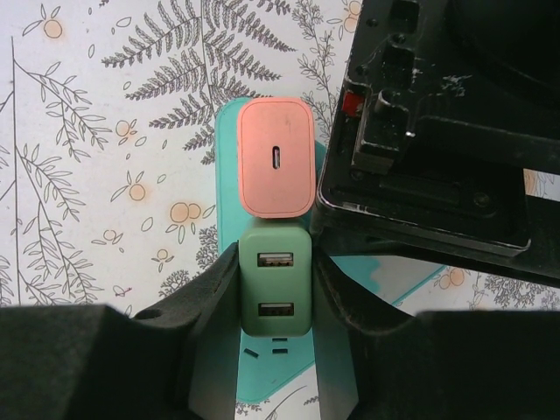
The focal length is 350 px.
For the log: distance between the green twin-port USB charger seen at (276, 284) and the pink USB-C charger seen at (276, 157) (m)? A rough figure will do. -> 0.04 m
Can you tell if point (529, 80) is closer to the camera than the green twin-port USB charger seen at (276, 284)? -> Yes
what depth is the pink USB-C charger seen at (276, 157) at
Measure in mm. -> 120 mm
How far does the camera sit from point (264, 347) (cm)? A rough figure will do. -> 17 cm
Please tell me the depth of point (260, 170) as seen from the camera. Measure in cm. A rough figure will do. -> 12 cm
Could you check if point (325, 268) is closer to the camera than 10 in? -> Yes
